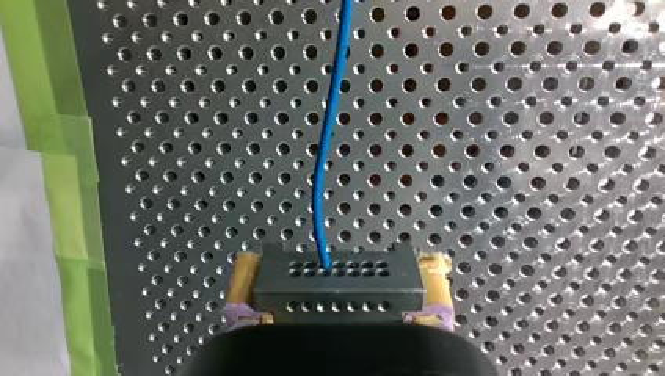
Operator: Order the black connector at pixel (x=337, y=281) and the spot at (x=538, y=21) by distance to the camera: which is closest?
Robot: The nearer one is the black connector at pixel (x=337, y=281).
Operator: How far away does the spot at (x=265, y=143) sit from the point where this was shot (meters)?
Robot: I'd say 0.309 meters.
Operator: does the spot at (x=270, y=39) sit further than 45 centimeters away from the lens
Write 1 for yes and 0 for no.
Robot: 0
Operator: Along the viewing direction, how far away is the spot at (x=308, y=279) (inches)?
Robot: Approximately 4.8 inches.
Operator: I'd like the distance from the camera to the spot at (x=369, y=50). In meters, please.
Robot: Depth: 0.283 meters.
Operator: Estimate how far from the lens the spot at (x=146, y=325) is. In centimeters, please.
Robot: It's about 36.7 centimeters away.
